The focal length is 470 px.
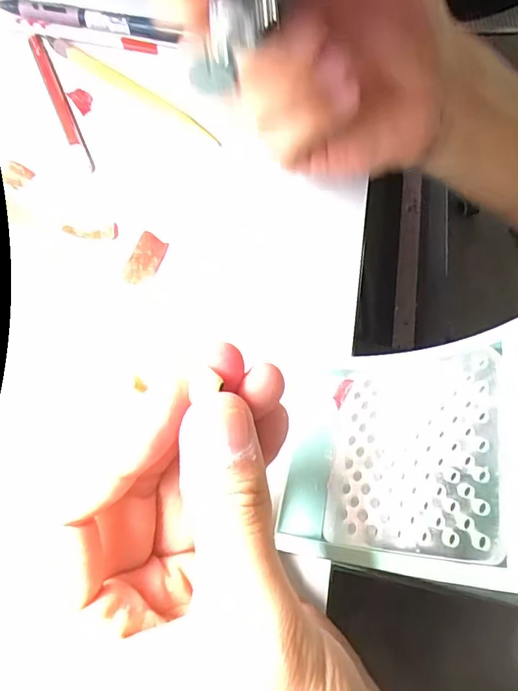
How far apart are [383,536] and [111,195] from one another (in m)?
0.204

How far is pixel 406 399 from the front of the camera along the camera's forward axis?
0.168 meters

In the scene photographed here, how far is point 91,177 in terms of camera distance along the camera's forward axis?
25.2 centimetres

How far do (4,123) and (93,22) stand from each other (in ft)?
0.344

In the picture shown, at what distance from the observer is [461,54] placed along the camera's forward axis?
0.201 meters

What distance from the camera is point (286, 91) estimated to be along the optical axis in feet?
0.554

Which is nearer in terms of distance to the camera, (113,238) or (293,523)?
(293,523)

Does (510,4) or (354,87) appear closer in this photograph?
(354,87)

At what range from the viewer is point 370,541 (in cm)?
15.3

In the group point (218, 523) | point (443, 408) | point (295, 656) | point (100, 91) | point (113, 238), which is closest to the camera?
point (295, 656)

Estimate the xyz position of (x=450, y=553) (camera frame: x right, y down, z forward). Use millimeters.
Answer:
(54, 59, 133)

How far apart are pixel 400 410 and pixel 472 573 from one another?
0.187 feet

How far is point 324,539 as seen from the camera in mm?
168

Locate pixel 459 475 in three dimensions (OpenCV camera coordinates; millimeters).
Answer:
(60, 39, 140)

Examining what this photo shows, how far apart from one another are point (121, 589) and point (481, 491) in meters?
0.101

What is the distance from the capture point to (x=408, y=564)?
0.463 feet

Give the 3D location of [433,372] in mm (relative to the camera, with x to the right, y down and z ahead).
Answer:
(61, 9, 163)

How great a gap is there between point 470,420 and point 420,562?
1.77 inches

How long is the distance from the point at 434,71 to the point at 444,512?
0.175 m

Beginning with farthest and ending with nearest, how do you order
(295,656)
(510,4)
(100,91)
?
(510,4)
(100,91)
(295,656)

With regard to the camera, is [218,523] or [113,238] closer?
[218,523]

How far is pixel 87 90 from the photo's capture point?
0.939 feet

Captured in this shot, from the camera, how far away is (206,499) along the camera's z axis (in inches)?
4.78
